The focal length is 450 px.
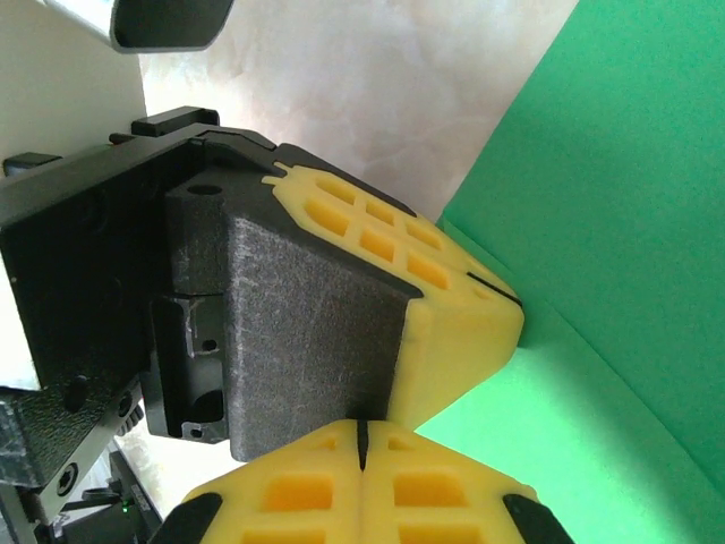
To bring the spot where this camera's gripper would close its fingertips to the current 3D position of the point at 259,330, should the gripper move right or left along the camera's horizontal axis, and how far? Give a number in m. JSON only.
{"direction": "left", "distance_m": 0.020}

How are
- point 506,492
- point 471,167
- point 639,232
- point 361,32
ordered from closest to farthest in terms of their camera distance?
point 506,492 < point 639,232 < point 471,167 < point 361,32

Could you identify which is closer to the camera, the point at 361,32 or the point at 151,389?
the point at 151,389

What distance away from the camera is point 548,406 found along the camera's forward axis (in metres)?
0.105

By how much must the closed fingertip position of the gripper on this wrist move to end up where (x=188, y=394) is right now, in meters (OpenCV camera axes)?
(-0.042, -0.007, 0.011)

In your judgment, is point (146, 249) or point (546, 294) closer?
point (146, 249)

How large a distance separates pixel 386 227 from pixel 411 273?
17 mm

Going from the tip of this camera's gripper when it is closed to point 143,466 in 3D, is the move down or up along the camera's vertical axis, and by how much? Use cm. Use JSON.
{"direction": "down", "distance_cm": 14.8}

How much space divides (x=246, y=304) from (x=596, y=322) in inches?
2.86

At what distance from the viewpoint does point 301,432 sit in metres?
0.094

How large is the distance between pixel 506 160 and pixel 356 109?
5.7cm

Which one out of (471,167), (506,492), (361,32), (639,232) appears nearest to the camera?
(506,492)

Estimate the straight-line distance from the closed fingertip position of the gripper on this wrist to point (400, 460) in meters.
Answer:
0.022

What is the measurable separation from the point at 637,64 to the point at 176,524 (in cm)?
10.7

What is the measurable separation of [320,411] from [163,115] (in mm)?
89

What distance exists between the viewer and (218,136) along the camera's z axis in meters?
0.102

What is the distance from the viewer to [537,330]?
0.344 ft

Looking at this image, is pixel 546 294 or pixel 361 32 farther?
pixel 361 32

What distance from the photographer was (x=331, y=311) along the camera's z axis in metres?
0.079

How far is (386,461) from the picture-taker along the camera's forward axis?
0.238 ft

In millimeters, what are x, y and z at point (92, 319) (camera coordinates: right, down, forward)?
(-43, 7, 70)

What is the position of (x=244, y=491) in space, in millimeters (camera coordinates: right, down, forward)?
(-17, 31, 64)

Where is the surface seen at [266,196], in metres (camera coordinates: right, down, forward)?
(-0.018, -0.015, 0.084)

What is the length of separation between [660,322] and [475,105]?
0.064 m

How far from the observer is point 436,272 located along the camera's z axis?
0.311 feet

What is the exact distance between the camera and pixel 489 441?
119 millimetres

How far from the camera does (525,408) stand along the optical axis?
0.362ft
